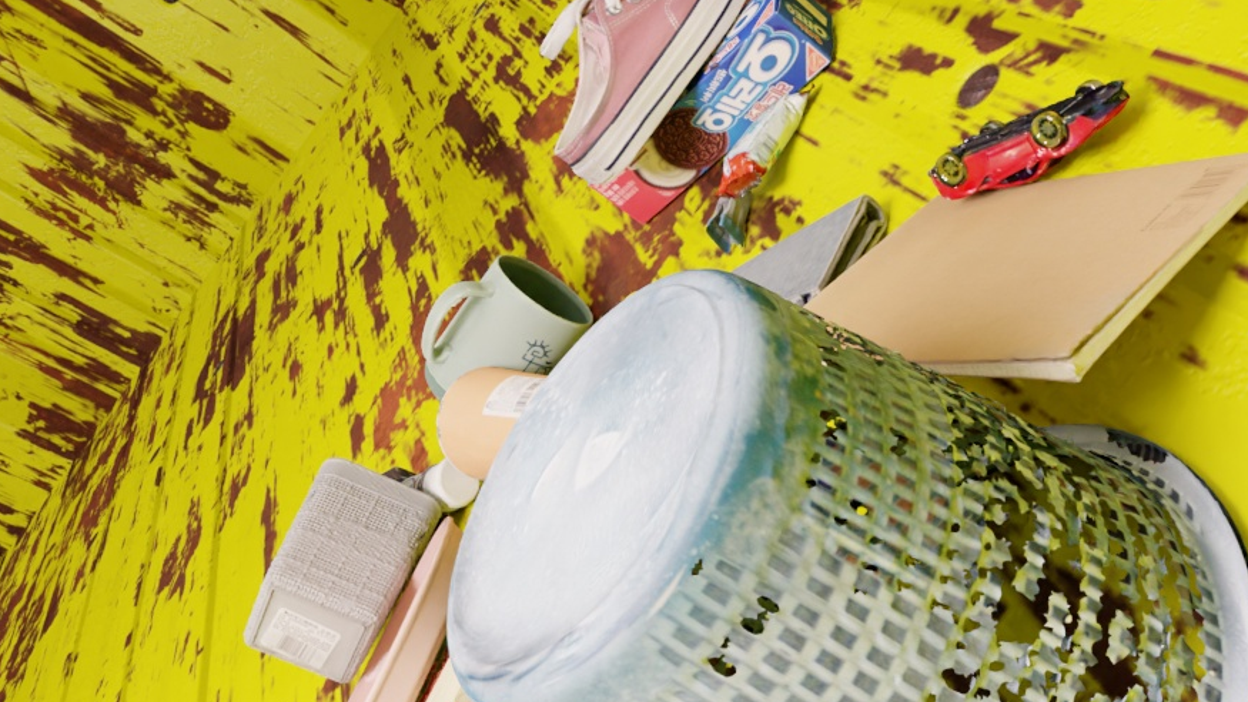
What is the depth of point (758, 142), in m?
0.85
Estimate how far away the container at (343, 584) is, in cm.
89.6
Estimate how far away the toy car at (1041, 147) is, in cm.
62.2
